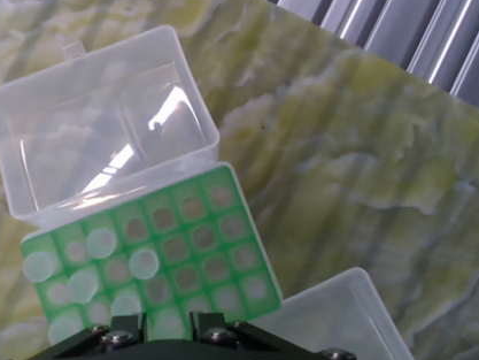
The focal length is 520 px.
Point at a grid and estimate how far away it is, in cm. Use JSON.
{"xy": [183, 263], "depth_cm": 27.7}
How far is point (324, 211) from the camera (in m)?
0.41
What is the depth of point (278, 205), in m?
0.41
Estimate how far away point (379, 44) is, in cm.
41.9
